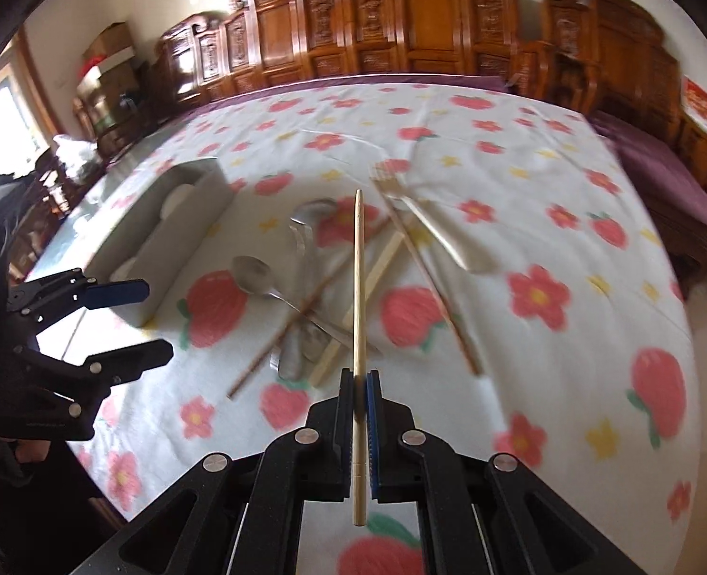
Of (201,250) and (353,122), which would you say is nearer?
(201,250)

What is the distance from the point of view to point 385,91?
0.491m

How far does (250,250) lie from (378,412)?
214 millimetres

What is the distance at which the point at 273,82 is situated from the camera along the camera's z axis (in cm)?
115.4

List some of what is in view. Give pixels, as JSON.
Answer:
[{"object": "pale wooden chopstick", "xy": [358, 290]}]

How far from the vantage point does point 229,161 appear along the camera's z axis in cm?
39.9

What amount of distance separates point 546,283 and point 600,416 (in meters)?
0.109

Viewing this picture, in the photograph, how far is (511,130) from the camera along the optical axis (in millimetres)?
341

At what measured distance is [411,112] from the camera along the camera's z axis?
1.316ft

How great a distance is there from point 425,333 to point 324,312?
0.072 m

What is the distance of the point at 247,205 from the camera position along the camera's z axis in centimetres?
30.9

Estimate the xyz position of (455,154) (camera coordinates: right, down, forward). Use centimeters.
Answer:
(11.9, -15.9, 30.8)

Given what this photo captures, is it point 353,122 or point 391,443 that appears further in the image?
point 353,122

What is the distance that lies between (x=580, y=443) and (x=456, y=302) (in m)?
0.131

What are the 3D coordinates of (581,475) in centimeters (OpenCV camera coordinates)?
(13.8, 11.0, 10.8)

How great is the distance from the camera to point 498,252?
0.214 meters

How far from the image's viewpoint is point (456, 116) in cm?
38.0

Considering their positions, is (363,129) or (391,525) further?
(363,129)
